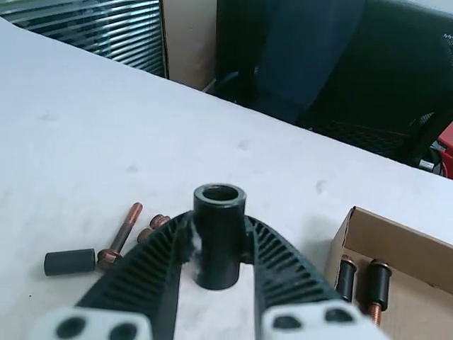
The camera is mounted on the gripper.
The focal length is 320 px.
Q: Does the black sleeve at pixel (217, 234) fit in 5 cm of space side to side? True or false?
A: True.
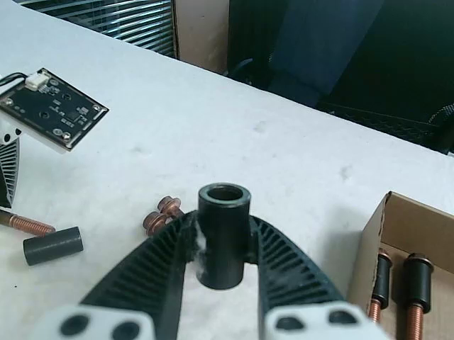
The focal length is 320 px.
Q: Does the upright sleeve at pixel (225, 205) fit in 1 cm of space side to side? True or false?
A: False.
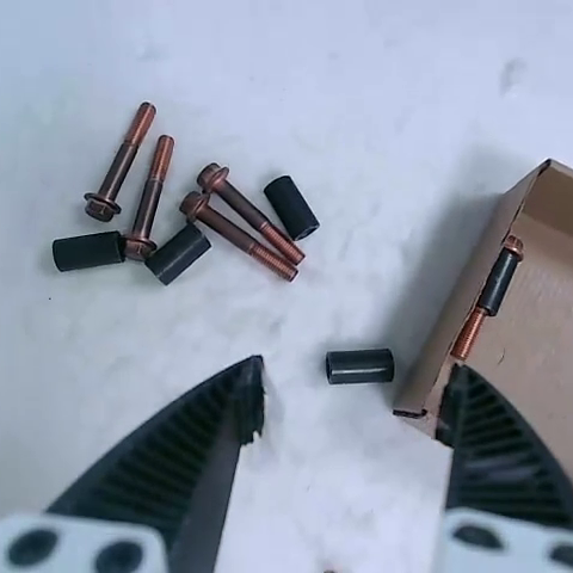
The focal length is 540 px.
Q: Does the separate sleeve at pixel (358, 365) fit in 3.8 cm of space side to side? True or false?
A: True.
